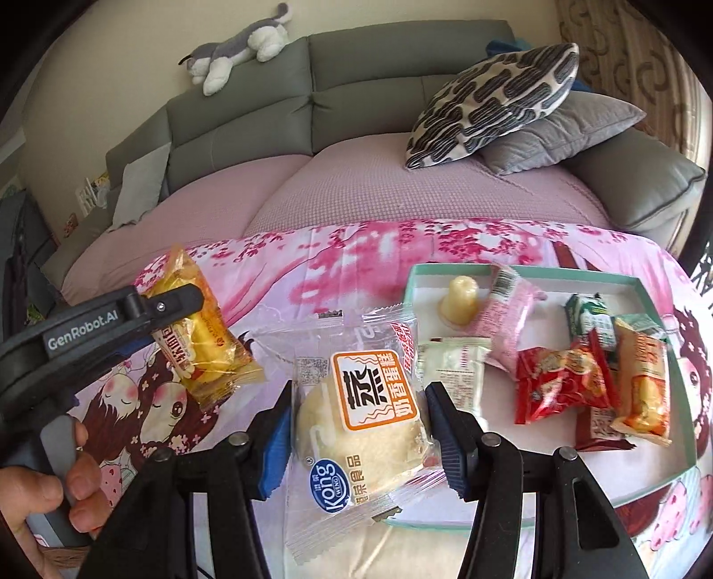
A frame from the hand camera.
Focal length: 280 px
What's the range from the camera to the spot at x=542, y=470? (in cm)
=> around 6.1 cm
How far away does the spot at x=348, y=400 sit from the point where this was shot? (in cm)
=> around 9.3 cm
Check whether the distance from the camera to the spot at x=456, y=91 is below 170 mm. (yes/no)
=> no
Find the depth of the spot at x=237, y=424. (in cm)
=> around 22.0 cm
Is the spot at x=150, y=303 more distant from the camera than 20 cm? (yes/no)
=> no
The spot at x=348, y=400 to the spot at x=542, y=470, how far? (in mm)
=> around 71 mm
